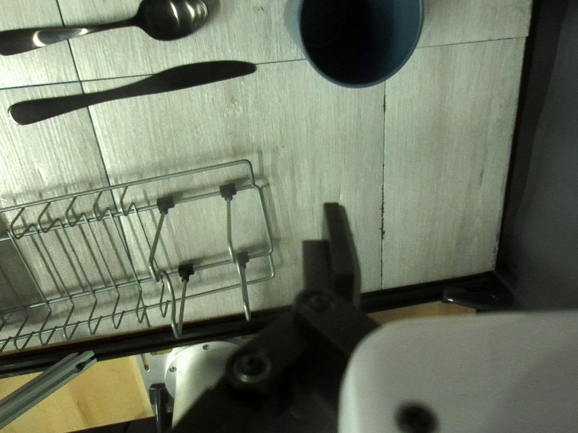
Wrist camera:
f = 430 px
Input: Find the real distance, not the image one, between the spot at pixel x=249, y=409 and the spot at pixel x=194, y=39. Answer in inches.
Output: 15.5 in
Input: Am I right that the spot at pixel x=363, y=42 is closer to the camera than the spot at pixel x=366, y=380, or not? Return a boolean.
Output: False
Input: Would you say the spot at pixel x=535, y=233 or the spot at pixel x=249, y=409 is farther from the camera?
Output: The spot at pixel x=535, y=233
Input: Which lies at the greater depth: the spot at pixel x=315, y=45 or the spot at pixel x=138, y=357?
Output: The spot at pixel x=138, y=357
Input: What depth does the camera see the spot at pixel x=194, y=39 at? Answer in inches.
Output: 16.3 in
